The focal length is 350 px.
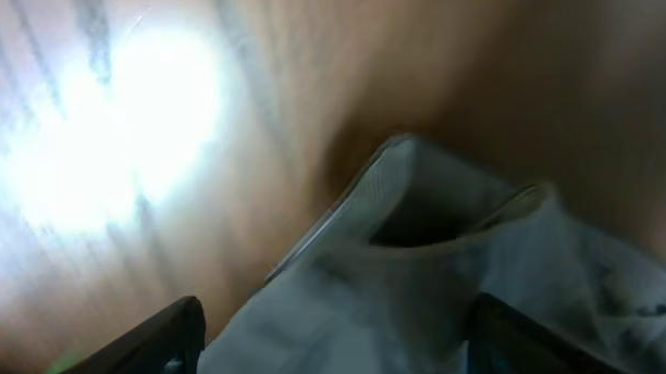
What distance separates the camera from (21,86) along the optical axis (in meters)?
0.132

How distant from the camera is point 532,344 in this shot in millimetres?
66

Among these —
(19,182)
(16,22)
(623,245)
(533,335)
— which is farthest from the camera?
(623,245)

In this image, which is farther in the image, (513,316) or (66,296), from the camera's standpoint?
(66,296)

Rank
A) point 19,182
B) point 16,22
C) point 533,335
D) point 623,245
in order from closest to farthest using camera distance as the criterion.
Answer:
point 533,335 → point 16,22 → point 19,182 → point 623,245

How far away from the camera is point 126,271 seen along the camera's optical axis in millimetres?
168

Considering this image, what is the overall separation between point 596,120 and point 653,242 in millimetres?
82

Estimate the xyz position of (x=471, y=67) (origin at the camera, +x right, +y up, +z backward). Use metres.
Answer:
(0.054, 0.047, -0.138)

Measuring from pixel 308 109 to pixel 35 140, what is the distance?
0.360 ft

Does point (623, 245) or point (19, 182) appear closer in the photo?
point (19, 182)

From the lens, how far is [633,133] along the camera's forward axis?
15.2 centimetres

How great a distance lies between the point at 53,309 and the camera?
17.5 cm

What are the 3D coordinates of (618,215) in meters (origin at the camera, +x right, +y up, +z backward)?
(0.139, -0.014, -0.169)

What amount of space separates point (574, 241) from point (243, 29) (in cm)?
16.5

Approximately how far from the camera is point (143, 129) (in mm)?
141

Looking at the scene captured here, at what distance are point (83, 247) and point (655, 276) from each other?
27.7 cm

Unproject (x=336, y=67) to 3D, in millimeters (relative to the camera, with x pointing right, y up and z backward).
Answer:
(1, 46, -136)

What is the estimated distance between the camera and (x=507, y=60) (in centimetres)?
13.7

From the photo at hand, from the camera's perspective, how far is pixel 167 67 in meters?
0.132

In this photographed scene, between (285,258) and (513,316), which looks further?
(285,258)

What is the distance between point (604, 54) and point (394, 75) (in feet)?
0.277

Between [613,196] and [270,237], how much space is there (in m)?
0.163

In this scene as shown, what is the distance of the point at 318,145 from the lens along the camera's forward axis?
0.485 ft
